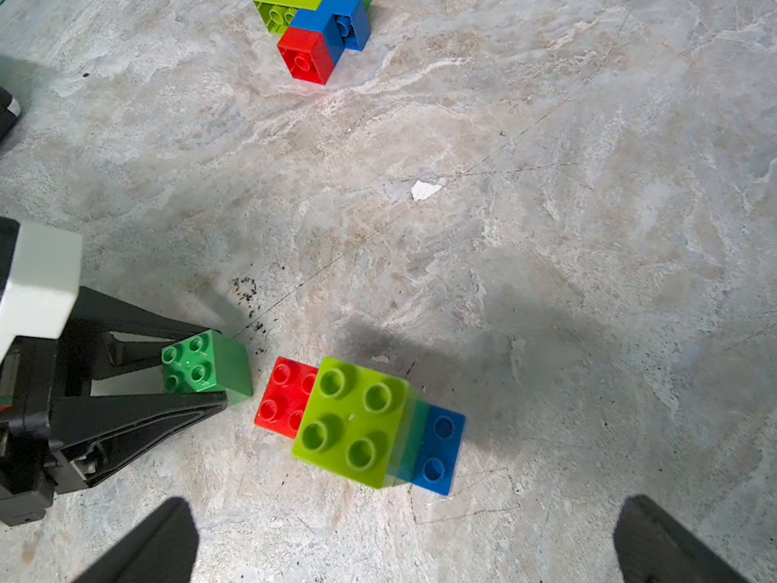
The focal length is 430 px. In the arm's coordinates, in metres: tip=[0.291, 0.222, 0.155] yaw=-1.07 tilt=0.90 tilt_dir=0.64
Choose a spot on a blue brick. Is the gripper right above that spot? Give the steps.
Blue brick: at (438, 448)
Spot straight below the gripper: (445, 499)
Offset right in the picture ≈ 0.002 m
Offset up in the picture ≈ 0.021 m
Picture right, in the arm's axes = (cos(yaw), sin(yaw)) = (cos(-1.07), sin(-1.07)) = (0.480, -0.877)
Picture up, in the arm's axes = (-sin(yaw), cos(yaw)) = (0.877, 0.480)
Move = offset right × picture right + offset up × picture up = 0.002 × (0.480, -0.877) + 0.021 × (0.877, 0.480) = (0.019, 0.008) m
Target = tip + move = (0.291, 0.222) + (0.019, 0.008) = (0.310, 0.230) m
Distance to move = √(0.019² + 0.008²) = 0.021 m
Lined up (within 0.02 m)? 0.021 ≥ 0.02, so no
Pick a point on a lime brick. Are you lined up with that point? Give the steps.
Lime brick: at (354, 421)
Spot straight below the gripper: (445, 499)
Offset right in the picture ≈ -0.021 m
Offset up in the picture ≈ 0.024 m
Picture right, in the arm's axes = (cos(yaw), sin(yaw)) = (cos(-1.07), sin(-1.07)) = (0.480, -0.877)
Picture up, in the arm's axes = (-sin(yaw), cos(yaw)) = (0.877, 0.480)
Move = offset right × picture right + offset up × picture up = -0.021 × (0.480, -0.877) + 0.024 × (0.877, 0.480) = (0.011, 0.030) m
Target = tip + move = (0.291, 0.222) + (0.011, 0.030) = (0.302, 0.252) m
Distance to move = √(0.011² + 0.030²) = 0.032 m
Lined up (within 0.02 m)? 0.032 ≥ 0.02, so no
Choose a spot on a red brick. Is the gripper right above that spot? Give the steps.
Red brick: at (285, 395)
Spot straight below the gripper: (445, 499)
Offset right in the picture ≈ -0.071 m
Offset up in the picture ≈ 0.042 m
Picture right, in the arm's axes = (cos(yaw), sin(yaw)) = (cos(-1.07), sin(-1.07)) = (0.480, -0.877)
Picture up, in the arm's axes = (-sin(yaw), cos(yaw)) = (0.877, 0.480)
Move = offset right × picture right + offset up × picture up = -0.071 × (0.480, -0.877) + 0.042 × (0.877, 0.480) = (0.003, 0.082) m
Target = tip + move = (0.291, 0.222) + (0.003, 0.082) = (0.294, 0.304) m
Distance to move = √(0.003² + 0.082²) = 0.082 m
Lined up (within 0.02 m)? 0.082 ≥ 0.02, so no
